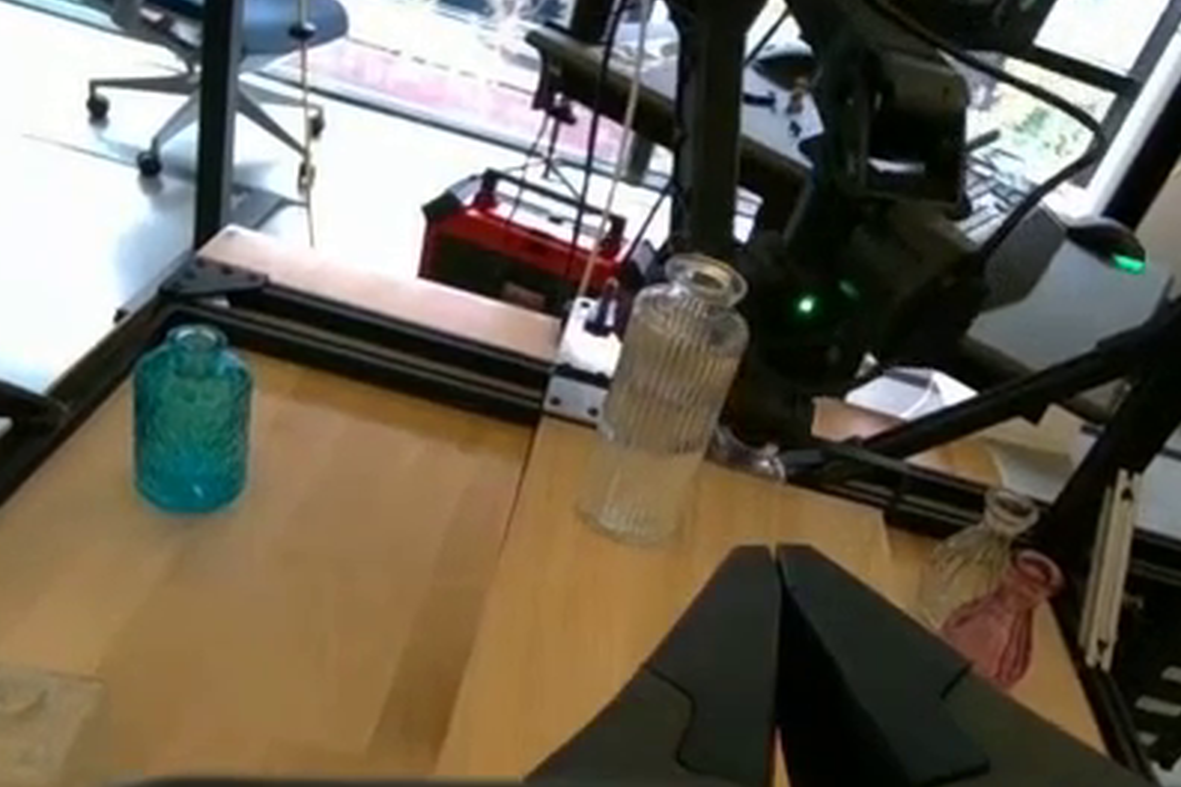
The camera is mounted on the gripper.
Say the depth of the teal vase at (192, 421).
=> about 0.555 m
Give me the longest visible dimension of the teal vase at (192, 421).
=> about 0.116 m
